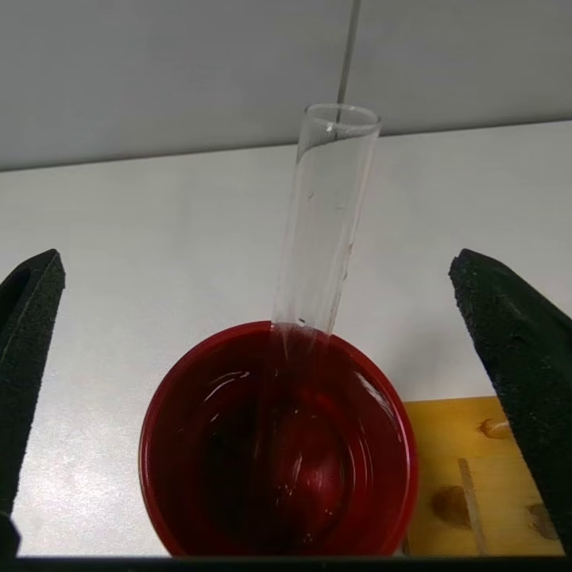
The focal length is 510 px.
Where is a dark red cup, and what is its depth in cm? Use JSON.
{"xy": [344, 517], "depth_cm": 18.6}
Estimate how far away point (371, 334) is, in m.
0.258
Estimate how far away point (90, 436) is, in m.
0.256
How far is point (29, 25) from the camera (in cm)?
23.4
